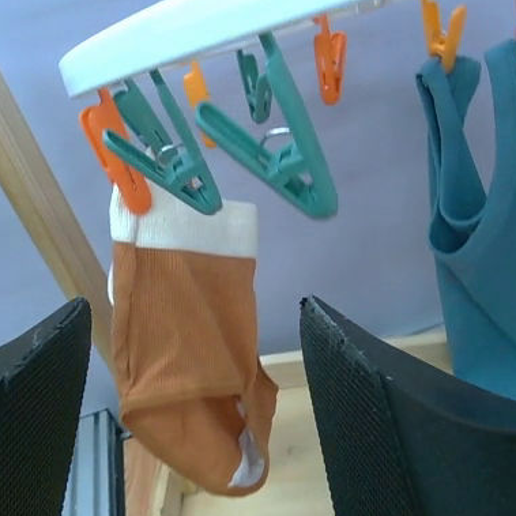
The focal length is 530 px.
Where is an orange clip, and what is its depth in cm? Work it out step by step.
Location: (331, 44)
Endpoints: (330, 30), (330, 104)
Size in the image = 104 - 30 = 74 px
Physical size: about 6.0 cm
Distance = focal length * physical size / size in the image = 530 * 6.0 / 74 = 43.0 cm
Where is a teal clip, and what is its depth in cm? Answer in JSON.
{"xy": [294, 169], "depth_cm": 16.1}
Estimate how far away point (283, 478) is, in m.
0.55
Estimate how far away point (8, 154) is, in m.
0.35
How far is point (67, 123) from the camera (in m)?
0.52
